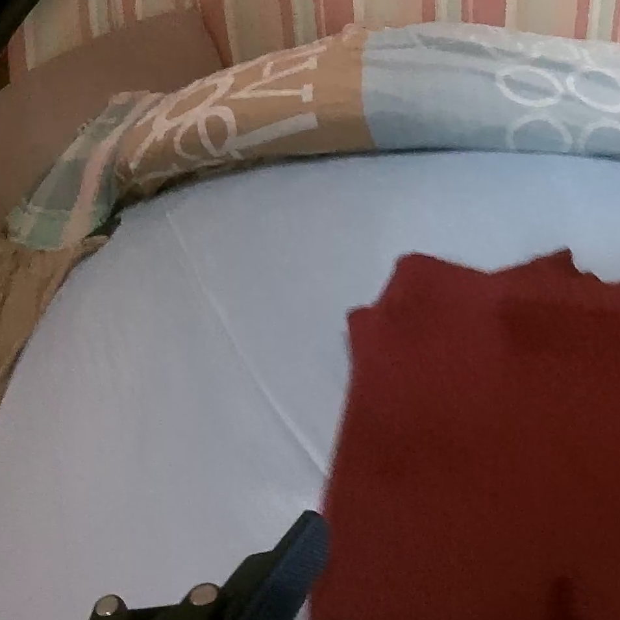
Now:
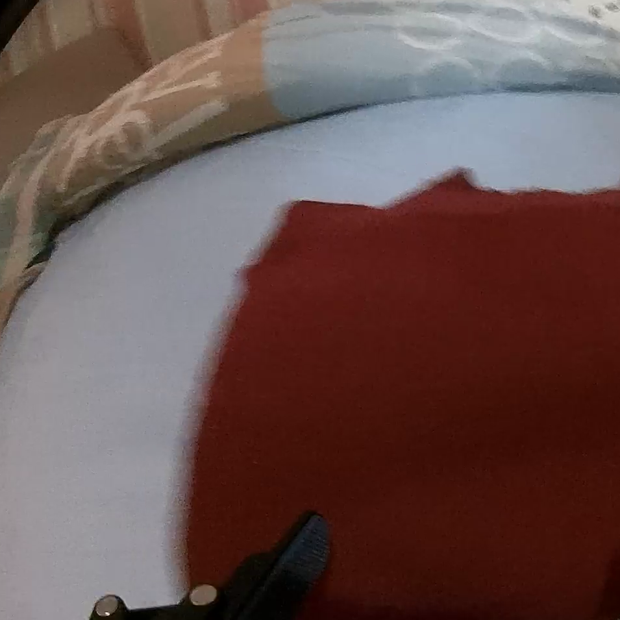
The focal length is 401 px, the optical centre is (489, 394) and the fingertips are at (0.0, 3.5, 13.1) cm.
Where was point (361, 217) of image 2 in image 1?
[470, 279]
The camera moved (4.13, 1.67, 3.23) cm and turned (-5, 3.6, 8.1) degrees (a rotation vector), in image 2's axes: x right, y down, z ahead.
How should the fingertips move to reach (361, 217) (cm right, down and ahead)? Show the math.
In image 1: (470, 279)
Lens distortion: too large to triangulate
Depth ≈ 20.7 cm
Right of the camera ≈ -7.4 cm
Down from the camera ≈ -10.3 cm
Offset = (right, down, depth) - fingertips = (-7.4, -10.3, 20.7) - (0.0, 3.5, 13.1) = (-7.4, -13.8, 7.6) cm
Between the fingers? no
